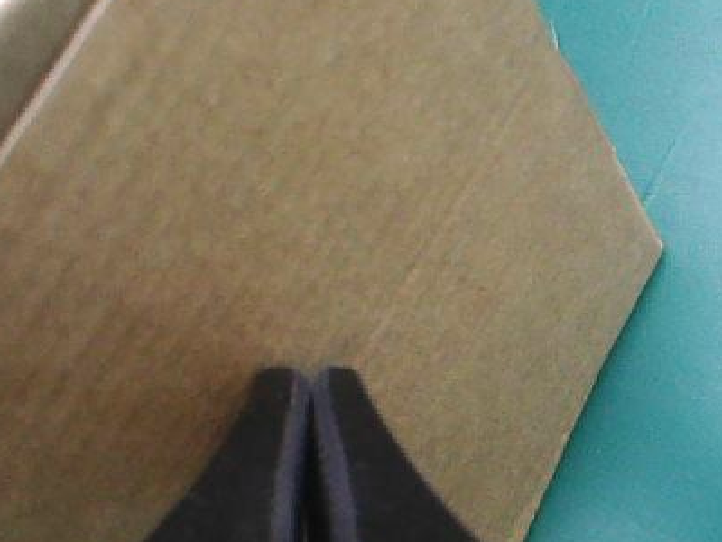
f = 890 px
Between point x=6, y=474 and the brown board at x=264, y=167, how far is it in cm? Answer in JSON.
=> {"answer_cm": 4.2}
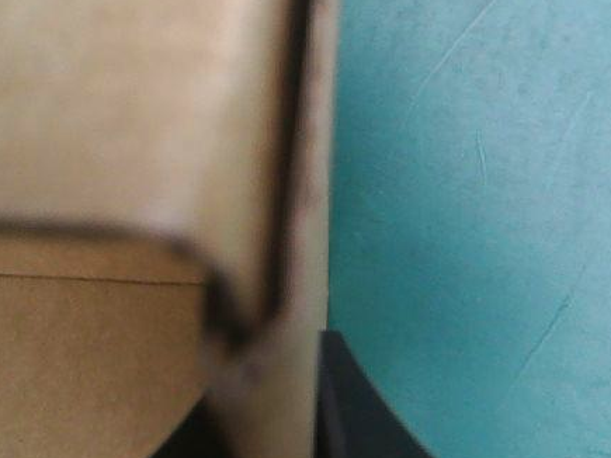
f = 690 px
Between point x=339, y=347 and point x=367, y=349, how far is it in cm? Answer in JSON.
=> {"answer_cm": 11.8}
